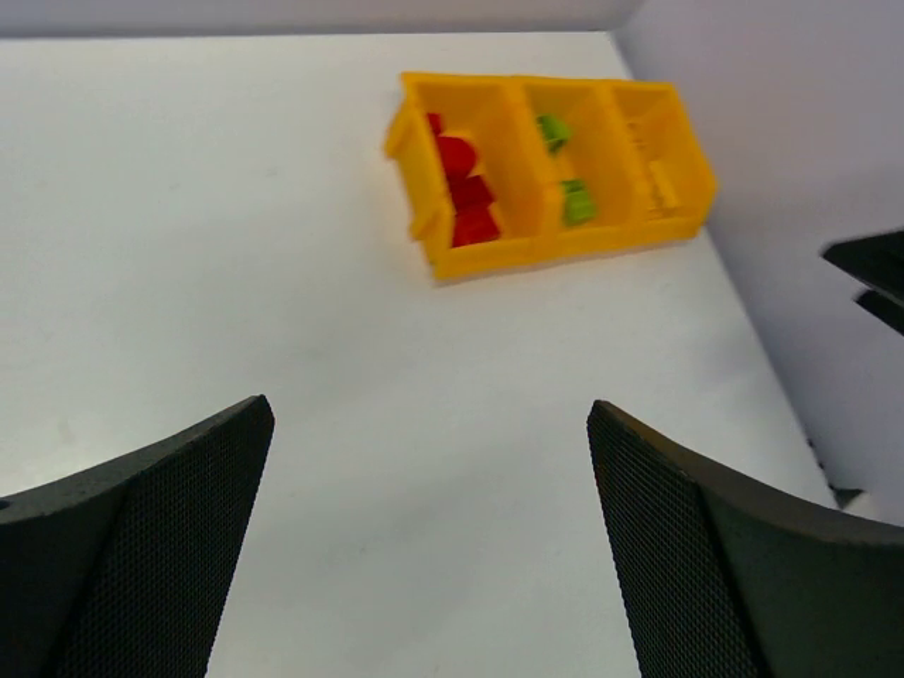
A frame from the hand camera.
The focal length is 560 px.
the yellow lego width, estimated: 18.5 centimetres.
